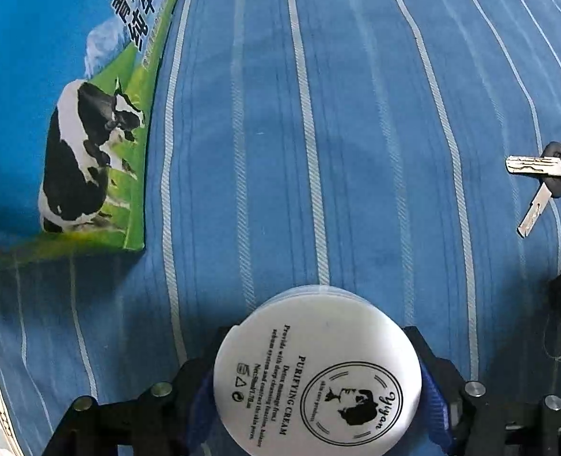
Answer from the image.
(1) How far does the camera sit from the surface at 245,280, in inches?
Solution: 4.6 inches
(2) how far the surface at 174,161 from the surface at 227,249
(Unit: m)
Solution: 0.049 metres
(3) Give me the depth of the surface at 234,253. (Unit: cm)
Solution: 11.9 centimetres
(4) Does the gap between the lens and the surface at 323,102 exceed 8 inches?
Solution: no
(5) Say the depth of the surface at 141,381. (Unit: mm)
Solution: 117 millimetres
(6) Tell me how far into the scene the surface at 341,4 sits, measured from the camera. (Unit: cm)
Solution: 13.2 centimetres
